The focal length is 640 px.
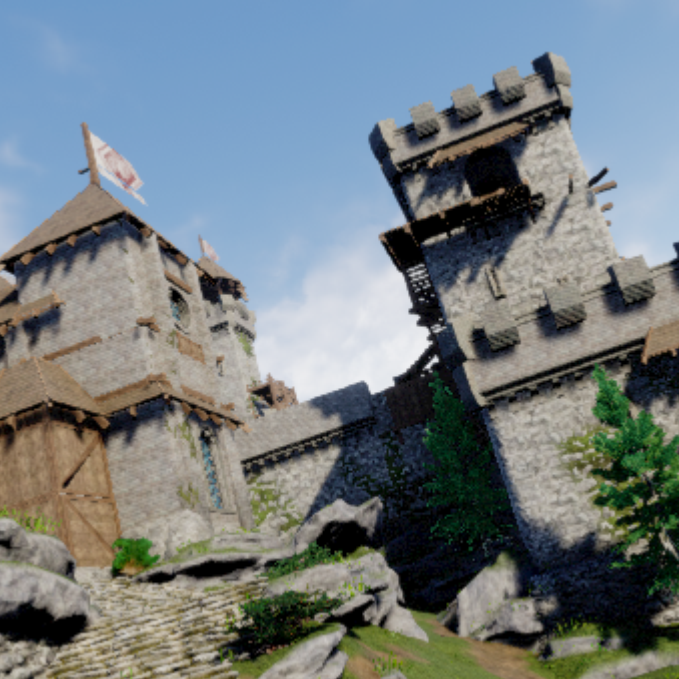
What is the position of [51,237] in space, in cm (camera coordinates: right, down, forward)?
(-1309, -441, 3388)

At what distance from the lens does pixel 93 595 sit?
20793 mm

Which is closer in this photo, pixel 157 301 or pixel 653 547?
pixel 653 547

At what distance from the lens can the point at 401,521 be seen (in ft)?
132

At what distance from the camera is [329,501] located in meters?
42.4

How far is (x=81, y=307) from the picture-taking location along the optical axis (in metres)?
32.4

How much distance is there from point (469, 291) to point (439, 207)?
5.45 metres

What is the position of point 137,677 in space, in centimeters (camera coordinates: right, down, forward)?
(-449, 761, 1430)

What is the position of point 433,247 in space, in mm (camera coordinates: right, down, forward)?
(5501, -5030, 36929)

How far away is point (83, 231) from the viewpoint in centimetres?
3318

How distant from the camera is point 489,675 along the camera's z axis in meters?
18.8

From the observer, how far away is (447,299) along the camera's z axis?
3567 cm

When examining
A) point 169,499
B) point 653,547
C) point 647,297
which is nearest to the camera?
point 653,547

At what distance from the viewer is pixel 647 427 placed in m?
20.9

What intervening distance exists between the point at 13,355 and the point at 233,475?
11142 millimetres

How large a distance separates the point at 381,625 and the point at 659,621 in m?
10.9

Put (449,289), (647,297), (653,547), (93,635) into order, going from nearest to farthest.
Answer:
(93,635) < (653,547) < (647,297) < (449,289)

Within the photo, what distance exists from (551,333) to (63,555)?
19951mm

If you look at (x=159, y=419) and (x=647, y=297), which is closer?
(x=647, y=297)

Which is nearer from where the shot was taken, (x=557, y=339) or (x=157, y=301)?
(x=557, y=339)

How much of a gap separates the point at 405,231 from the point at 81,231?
15410mm

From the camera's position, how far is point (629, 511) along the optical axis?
24.1 m

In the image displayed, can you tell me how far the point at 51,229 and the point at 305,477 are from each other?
798 inches
